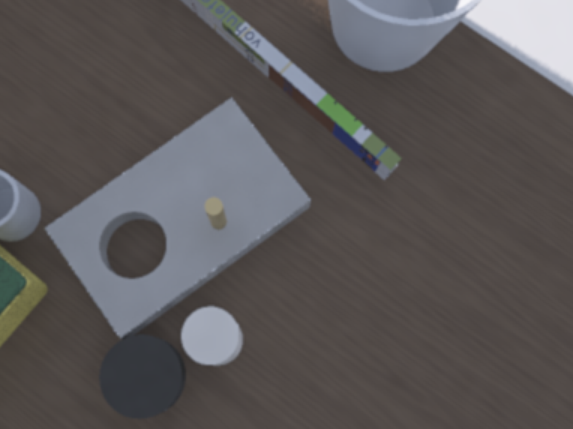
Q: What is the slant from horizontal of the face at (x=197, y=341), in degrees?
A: ~0 deg
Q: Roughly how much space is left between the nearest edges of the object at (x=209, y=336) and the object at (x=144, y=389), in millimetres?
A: ~8 mm
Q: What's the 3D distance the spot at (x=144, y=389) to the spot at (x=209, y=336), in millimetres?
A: ~51 mm
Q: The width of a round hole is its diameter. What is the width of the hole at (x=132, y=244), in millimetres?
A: ~36 mm
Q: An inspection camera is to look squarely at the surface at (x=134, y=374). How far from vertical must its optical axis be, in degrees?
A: ~0 deg
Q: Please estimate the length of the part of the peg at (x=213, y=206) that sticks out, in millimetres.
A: ~34 mm
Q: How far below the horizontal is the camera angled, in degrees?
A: ~77 deg
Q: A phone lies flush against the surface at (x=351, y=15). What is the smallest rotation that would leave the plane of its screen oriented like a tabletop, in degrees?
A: ~80 deg
